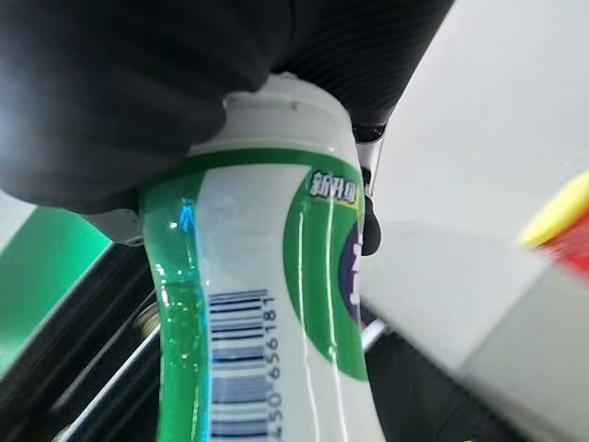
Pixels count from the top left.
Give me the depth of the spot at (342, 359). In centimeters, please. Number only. 6.3
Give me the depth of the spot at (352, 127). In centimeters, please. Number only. 8.1
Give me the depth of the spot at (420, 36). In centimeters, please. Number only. 5.7
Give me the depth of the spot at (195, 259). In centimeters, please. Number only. 6.2
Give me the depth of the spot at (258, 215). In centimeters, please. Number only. 6.0
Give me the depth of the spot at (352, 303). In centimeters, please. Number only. 6.8
